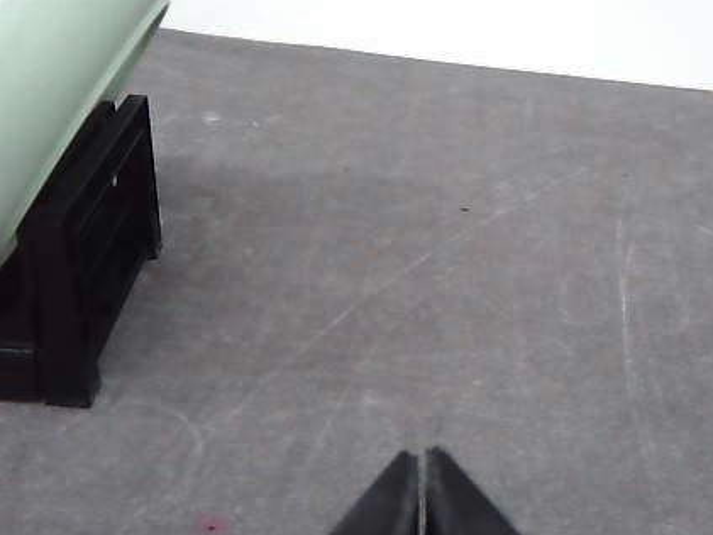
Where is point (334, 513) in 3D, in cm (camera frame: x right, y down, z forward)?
(-0.7, 8.2, 25.5)

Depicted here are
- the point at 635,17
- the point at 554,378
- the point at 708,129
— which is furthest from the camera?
the point at 635,17

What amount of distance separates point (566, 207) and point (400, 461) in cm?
36.9

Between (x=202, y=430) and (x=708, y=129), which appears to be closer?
(x=202, y=430)

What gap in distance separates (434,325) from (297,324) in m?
0.06

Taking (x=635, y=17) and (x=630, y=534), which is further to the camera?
(x=635, y=17)

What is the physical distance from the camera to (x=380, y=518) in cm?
9.7

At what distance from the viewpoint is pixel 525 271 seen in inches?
15.46

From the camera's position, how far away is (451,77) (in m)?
0.66

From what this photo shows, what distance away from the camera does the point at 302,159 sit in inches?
19.28

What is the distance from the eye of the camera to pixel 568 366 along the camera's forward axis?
0.33 meters

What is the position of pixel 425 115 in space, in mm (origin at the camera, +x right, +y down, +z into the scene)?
(52, -113, 574)

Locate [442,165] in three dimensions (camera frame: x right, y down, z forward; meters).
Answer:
(0.056, -0.067, 0.499)

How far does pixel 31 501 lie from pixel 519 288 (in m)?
0.23

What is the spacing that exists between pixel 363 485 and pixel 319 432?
0.099ft

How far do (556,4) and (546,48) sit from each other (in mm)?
37

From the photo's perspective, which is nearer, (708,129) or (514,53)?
(708,129)

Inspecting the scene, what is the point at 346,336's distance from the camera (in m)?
0.34

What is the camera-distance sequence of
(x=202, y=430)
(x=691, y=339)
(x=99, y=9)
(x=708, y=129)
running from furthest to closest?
(x=708, y=129) > (x=691, y=339) > (x=202, y=430) > (x=99, y=9)

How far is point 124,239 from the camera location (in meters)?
0.34

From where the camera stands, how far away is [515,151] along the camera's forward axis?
529 millimetres

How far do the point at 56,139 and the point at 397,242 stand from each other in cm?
21.1

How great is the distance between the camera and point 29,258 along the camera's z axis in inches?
10.24
